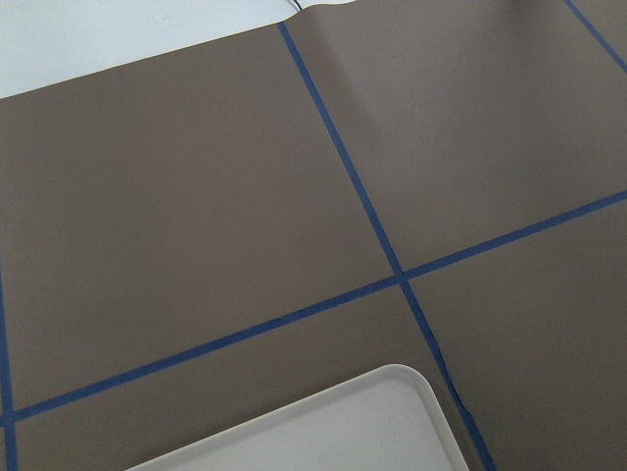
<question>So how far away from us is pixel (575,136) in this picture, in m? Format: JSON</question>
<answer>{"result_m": 0.548}</answer>
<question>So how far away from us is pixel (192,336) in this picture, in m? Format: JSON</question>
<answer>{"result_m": 0.454}</answer>
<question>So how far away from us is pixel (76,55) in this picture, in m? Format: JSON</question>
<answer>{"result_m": 0.741}</answer>
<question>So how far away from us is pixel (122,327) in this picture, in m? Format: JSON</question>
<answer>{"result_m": 0.458}</answer>
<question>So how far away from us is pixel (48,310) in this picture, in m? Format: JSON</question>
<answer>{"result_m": 0.465}</answer>
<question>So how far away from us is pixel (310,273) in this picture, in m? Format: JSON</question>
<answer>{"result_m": 0.480}</answer>
